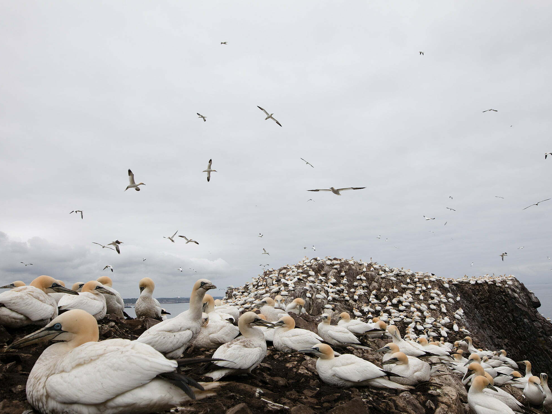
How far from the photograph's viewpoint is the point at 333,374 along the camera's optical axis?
5.98 meters

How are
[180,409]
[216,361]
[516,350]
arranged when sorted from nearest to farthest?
[180,409], [216,361], [516,350]

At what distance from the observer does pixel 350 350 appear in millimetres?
9161

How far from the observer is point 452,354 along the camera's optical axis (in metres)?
14.1

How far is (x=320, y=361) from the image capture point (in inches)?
250

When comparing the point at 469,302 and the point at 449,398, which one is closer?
the point at 449,398

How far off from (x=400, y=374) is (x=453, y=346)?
13.8 meters

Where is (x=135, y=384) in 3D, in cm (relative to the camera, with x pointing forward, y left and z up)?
(345, 149, -189)

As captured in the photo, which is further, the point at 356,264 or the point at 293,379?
the point at 356,264

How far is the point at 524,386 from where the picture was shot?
12431mm

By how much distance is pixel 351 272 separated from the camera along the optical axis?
28.2m

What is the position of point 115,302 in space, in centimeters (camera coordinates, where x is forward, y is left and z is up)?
(918, 450, -274)

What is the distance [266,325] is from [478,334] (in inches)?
1002

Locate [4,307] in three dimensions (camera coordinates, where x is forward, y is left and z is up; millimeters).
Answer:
(5517, 4544, -1703)

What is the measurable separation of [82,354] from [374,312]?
22.1 meters

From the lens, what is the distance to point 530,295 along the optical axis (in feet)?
98.3

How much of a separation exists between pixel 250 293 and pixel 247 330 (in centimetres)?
2020

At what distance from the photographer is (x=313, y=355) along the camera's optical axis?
7.38 meters

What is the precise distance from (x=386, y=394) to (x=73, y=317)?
208 inches

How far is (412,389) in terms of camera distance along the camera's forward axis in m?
6.37

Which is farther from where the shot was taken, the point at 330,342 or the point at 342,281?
the point at 342,281

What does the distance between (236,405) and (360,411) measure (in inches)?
68.5

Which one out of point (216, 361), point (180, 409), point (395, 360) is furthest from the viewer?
point (395, 360)
